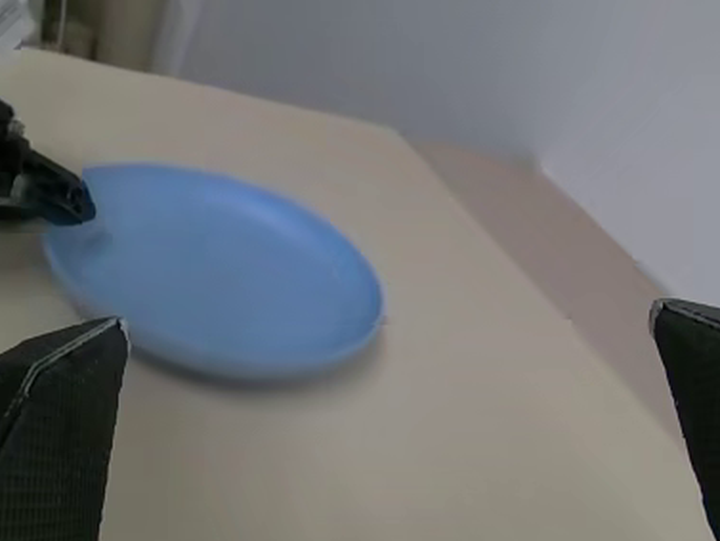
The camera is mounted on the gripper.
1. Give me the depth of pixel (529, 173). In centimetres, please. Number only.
83.8
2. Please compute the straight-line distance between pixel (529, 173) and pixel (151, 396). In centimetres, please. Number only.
60.0
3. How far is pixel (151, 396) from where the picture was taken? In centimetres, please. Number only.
33.1
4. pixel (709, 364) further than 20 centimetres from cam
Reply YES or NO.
NO
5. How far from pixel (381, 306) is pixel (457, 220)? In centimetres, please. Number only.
24.1
